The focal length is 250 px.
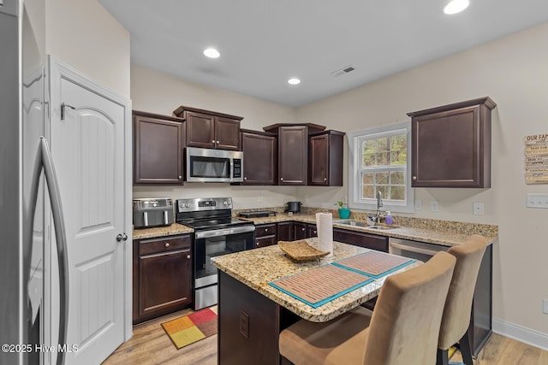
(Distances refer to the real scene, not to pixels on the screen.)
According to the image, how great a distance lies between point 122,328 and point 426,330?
2435mm

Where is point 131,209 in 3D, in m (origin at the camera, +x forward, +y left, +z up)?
(2.29, 1.32, -0.25)

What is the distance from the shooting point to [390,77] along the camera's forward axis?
3.33m

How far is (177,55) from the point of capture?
2.83m

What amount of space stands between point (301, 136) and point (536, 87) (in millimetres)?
2623

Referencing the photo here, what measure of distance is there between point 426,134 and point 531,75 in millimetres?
954

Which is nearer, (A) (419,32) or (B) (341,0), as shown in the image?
(B) (341,0)

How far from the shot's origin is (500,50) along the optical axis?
8.05 feet

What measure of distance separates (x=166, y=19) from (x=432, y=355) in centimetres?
304

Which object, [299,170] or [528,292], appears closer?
[528,292]

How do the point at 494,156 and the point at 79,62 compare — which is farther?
the point at 494,156

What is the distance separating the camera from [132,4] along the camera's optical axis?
2035 millimetres

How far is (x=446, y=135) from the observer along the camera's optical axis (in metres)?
2.51

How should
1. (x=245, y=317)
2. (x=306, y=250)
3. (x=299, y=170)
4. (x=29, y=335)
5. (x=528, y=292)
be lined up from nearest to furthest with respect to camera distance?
(x=29, y=335) < (x=245, y=317) < (x=306, y=250) < (x=528, y=292) < (x=299, y=170)

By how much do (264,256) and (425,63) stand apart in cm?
299

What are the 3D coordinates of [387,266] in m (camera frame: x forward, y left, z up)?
(1.57, -0.72, -0.53)

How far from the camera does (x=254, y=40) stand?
254cm

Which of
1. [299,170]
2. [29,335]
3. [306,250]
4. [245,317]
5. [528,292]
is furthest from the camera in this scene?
[299,170]

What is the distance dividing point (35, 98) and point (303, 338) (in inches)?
54.3

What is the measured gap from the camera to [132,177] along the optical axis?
249 centimetres

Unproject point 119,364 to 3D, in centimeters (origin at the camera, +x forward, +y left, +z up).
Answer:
(198, 123, -146)

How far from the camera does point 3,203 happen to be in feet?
1.87

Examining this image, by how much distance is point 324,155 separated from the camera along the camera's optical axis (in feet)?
12.6
